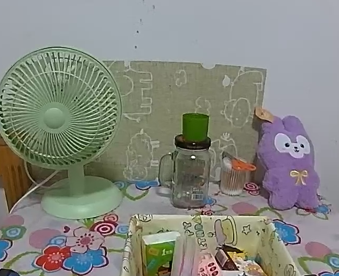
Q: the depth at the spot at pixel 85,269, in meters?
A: 0.442 m
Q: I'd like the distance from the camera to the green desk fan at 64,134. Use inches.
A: 19.6 in
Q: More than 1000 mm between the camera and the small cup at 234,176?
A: no
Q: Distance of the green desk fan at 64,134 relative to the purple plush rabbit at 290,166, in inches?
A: 18.1 in
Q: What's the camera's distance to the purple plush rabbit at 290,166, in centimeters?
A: 65.5 cm
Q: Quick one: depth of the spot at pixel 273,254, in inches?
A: 14.8 in
